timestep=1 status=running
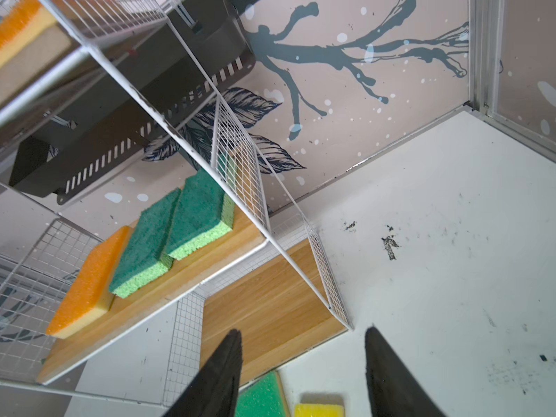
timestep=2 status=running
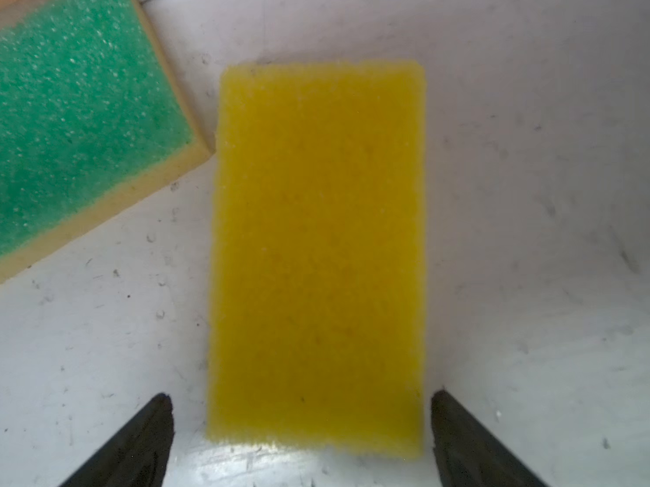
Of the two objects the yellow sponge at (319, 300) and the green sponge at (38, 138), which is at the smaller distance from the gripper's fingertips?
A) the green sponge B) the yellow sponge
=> B
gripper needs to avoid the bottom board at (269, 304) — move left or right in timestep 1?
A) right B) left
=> A
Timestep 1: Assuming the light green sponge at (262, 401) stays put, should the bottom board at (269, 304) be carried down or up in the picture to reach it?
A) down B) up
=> A
